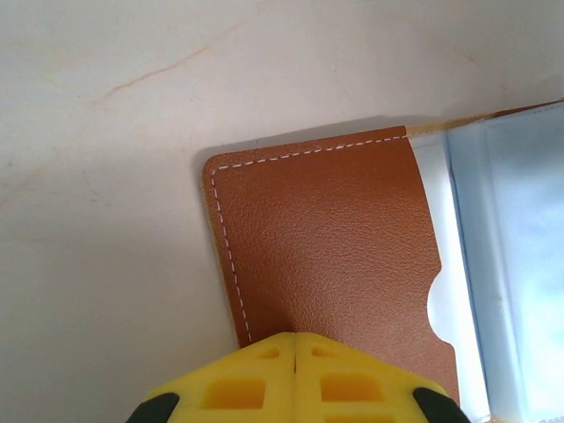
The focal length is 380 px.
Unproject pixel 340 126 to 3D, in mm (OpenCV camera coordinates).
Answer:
(16, -24, 105)

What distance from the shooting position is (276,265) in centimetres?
9.4

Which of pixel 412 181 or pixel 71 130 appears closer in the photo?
pixel 71 130

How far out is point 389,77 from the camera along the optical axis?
11.2 cm

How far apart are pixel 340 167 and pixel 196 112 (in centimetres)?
3.9

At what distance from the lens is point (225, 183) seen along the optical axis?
90 millimetres

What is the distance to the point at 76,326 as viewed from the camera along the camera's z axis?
0.078 m

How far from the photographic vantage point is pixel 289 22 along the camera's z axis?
0.324 ft

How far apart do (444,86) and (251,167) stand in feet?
0.242

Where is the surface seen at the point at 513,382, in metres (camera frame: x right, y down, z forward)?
(0.071, 0.052, 0.111)

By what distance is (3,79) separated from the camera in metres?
0.074

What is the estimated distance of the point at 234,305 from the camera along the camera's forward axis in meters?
0.090

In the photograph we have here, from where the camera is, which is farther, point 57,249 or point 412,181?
point 412,181

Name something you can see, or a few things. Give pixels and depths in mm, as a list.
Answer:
- card holder (327,232): 99 mm
- pale table (100,175): 80 mm

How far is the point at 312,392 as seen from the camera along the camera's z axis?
6.2cm

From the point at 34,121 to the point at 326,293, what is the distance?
0.253 ft

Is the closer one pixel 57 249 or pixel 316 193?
pixel 57 249

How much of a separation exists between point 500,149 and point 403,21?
49 mm
